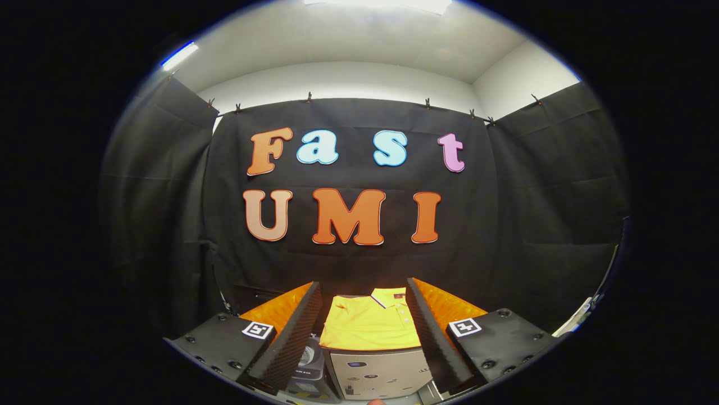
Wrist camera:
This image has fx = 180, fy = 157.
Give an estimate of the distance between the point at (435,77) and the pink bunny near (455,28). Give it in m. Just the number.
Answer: not in the image
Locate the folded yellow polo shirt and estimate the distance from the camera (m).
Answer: (371,323), 0.418 metres
